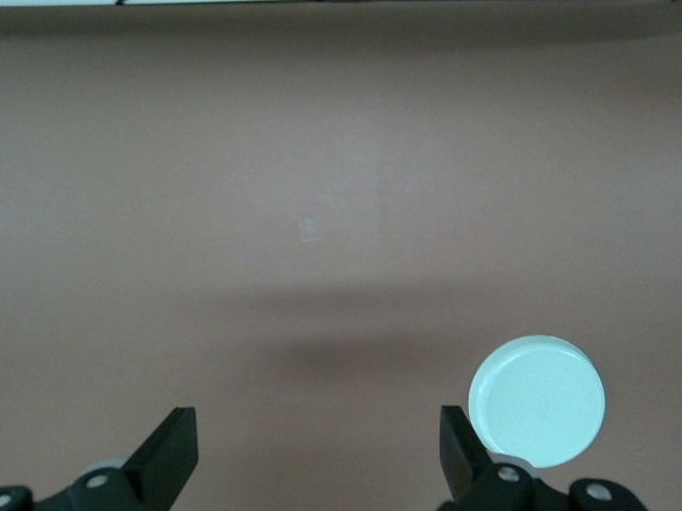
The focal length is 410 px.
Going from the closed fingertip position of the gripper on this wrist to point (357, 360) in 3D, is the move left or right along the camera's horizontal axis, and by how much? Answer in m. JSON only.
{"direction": "right", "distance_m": 0.028}

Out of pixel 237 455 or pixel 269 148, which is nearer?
pixel 269 148

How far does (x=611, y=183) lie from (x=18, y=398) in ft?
2.713

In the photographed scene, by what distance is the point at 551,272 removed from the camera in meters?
0.534

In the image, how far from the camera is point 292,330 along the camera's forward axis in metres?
0.540

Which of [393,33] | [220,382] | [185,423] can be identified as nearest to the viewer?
[185,423]

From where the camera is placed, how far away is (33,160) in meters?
0.517

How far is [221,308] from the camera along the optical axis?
53.7cm

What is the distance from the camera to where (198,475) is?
1.833ft

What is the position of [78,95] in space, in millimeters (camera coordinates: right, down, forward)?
(-331, -206, 510)

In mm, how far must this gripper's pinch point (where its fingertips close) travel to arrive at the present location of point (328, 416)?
415

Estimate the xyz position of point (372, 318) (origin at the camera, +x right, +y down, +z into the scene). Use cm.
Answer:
(3.7, 7.7, 54.0)

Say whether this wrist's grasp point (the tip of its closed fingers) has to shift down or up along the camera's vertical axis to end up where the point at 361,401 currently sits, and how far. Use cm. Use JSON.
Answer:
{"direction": "down", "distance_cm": 12.7}

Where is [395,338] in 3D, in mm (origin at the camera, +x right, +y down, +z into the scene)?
(68, 102, 542)

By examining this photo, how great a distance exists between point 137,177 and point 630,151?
62.4cm

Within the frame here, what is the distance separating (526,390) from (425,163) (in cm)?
31.6

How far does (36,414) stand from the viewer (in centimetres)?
55.1

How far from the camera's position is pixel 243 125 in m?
0.514

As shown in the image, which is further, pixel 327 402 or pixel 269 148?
pixel 327 402

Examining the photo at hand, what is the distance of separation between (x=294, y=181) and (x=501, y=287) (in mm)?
300

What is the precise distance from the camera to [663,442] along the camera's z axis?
55.8 centimetres

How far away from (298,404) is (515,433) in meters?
0.286

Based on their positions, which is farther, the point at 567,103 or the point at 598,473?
the point at 598,473

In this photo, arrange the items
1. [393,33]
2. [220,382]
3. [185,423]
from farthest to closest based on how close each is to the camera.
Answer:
[220,382] → [393,33] → [185,423]

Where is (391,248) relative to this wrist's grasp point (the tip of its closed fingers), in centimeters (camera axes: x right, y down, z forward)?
(7.1, -7.7, 36.6)

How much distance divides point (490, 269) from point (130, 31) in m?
0.540

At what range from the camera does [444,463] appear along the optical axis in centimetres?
14.1
